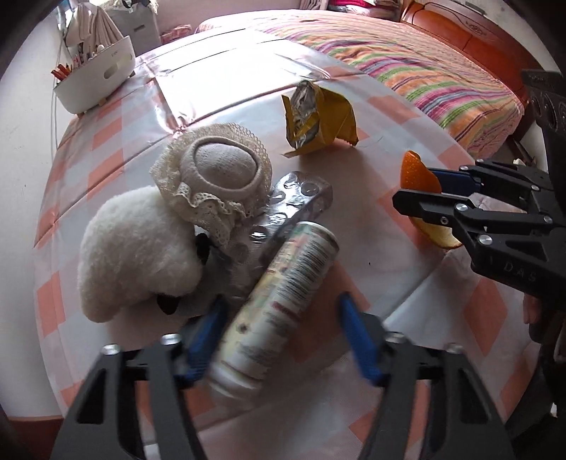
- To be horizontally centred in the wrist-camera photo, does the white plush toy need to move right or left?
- Right
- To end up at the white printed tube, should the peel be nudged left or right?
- Left
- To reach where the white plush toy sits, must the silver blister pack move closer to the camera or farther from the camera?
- Closer
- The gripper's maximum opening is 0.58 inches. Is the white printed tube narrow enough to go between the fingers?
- No
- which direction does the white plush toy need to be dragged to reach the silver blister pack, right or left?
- Right
